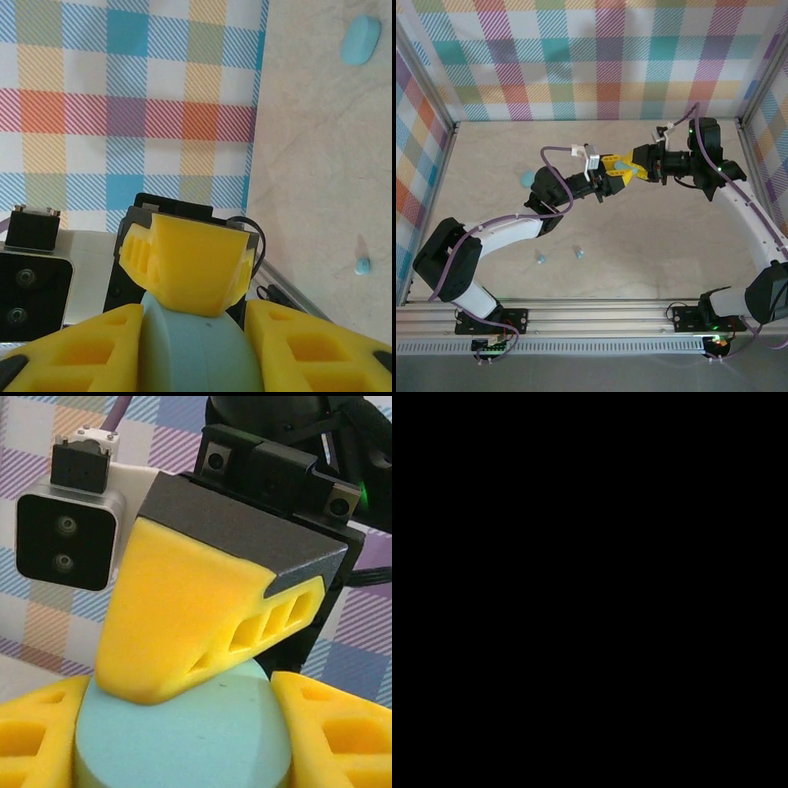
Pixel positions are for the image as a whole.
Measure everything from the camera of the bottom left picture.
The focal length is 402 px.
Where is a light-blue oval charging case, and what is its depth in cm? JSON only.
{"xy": [175, 752], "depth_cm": 6.2}
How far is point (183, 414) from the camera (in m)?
0.62
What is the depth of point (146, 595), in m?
0.08
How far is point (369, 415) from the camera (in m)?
0.19
